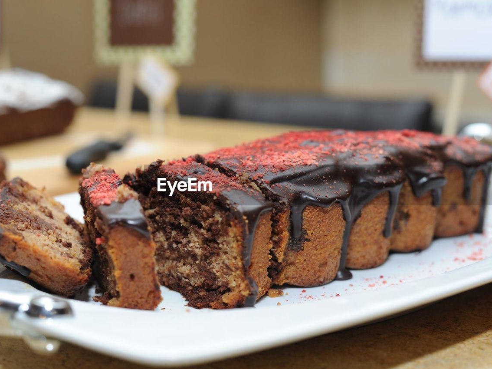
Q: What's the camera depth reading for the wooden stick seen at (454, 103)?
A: ~72.2 cm
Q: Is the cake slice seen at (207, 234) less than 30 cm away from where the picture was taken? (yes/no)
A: No
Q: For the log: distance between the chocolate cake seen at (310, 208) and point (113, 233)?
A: ~12.5 cm
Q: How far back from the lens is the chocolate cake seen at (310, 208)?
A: ~51.3 cm
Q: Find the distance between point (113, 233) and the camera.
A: ~45.1 cm
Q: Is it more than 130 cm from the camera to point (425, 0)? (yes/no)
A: No
